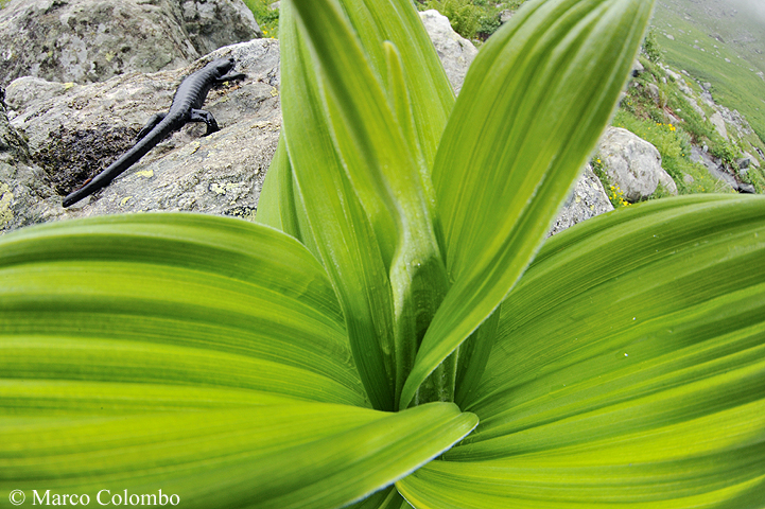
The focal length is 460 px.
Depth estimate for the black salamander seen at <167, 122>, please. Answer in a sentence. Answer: The depth at the black salamander seen at <167, 122> is 25.2 centimeters.
